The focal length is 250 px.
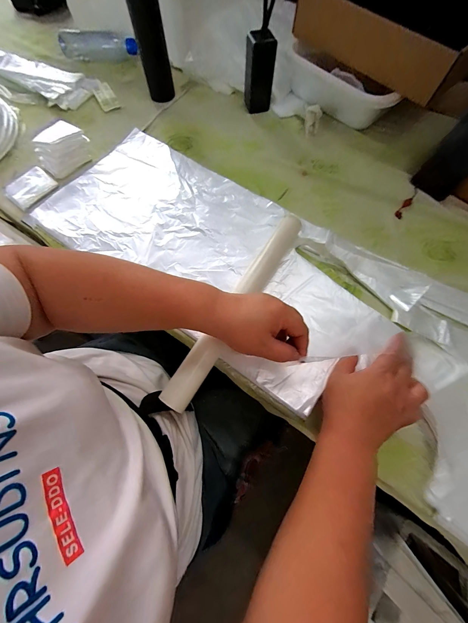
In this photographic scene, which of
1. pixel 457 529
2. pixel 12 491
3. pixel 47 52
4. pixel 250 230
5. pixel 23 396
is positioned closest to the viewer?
pixel 12 491

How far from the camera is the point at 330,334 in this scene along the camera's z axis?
15.10 inches

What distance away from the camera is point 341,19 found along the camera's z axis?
0.511m

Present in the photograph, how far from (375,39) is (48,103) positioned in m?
0.768

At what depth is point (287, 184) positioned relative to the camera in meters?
0.530

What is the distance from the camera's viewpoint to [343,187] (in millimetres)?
529

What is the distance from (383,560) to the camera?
59.9cm

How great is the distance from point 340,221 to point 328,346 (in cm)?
28.1

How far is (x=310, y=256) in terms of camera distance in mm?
465

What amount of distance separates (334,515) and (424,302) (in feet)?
1.171

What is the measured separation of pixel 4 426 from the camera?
0.168 meters

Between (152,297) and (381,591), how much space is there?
0.821 metres

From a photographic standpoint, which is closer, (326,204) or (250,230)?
(250,230)

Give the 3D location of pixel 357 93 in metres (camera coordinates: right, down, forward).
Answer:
(0.244, -0.430, 0.491)

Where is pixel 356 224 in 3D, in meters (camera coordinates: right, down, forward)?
(0.245, -0.174, 0.498)

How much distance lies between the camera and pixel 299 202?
52.2 cm

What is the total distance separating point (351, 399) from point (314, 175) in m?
0.474

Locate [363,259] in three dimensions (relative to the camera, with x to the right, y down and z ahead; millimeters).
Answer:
(229, -93, 441)

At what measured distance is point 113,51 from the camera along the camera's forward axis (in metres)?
0.721

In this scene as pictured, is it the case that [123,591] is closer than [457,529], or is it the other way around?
[123,591]

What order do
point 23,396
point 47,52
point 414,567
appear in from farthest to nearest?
point 47,52 > point 414,567 > point 23,396

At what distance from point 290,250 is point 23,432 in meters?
0.420
